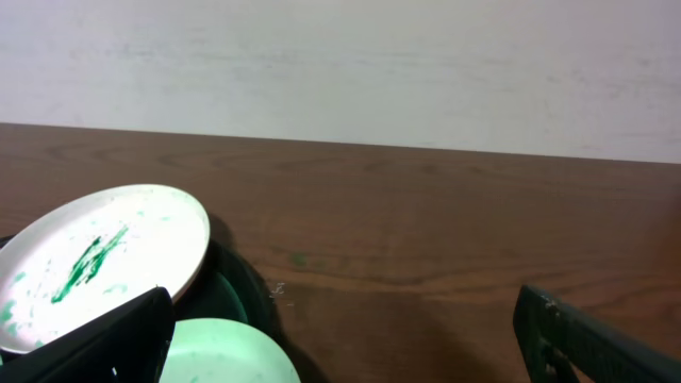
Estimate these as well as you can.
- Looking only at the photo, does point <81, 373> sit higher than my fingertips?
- No.
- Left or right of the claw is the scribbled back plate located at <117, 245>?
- Left.
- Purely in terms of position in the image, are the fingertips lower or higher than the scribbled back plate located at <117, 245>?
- In the image, the fingertips appear lower than the scribbled back plate located at <117, 245>.
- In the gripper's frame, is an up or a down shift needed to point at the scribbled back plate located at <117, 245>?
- It's down in the gripper's frame.
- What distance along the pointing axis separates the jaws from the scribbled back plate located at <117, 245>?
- It's 20.8 cm.
